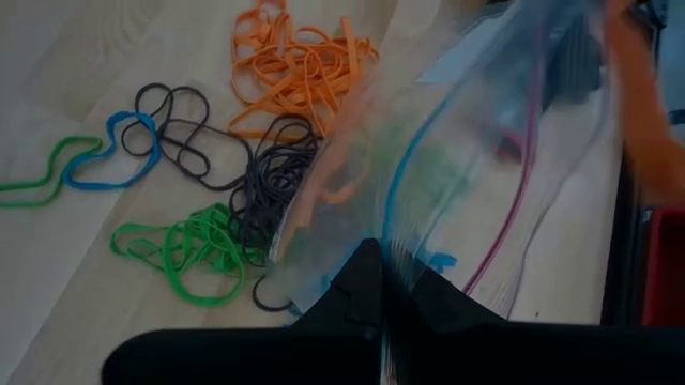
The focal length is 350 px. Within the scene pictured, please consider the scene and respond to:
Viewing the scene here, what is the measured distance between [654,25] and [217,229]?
24.94 inches

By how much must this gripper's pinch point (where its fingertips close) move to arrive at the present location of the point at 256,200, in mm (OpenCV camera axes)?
(-78, -14, 152)

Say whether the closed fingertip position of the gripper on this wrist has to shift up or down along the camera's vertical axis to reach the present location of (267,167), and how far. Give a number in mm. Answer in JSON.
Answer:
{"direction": "up", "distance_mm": 39}

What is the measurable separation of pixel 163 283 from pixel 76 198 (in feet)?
0.261

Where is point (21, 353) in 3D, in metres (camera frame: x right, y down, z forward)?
(-0.192, 0.095, 0.203)

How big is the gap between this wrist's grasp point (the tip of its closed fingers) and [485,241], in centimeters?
26.4

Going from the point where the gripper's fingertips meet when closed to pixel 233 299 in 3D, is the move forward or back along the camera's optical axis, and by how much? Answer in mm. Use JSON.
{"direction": "forward", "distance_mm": 140}

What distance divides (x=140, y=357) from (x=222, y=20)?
1.001 ft

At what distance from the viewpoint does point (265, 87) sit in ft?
0.933

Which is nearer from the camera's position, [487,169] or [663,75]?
[487,169]

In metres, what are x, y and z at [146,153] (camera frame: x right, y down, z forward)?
(-0.142, -0.029, 0.243)

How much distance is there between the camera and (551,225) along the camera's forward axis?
0.376 meters

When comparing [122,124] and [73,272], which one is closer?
[73,272]

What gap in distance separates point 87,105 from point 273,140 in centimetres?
13.0

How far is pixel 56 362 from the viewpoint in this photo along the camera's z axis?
0.208 metres

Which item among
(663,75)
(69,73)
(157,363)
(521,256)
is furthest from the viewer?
(663,75)

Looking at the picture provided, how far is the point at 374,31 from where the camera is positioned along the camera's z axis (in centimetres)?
33.4

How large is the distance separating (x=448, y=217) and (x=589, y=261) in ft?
0.639

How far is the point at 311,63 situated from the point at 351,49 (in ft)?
0.126

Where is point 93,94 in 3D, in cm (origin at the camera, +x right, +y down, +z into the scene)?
(-17.8, -7.0, 24.0)

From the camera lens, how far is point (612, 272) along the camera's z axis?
0.391 meters

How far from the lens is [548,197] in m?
0.381

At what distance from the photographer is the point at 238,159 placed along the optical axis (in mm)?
268

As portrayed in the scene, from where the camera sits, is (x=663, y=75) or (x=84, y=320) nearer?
(x=84, y=320)

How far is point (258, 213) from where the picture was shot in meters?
0.259

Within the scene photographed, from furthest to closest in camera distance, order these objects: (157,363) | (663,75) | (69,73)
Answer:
(663,75), (69,73), (157,363)

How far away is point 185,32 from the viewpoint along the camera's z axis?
270mm
